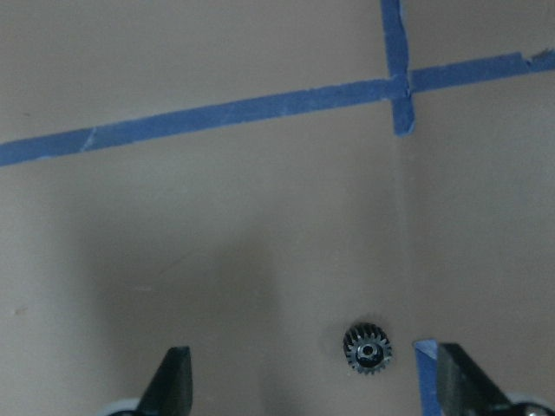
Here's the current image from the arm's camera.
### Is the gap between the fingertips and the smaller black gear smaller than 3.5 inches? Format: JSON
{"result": true}

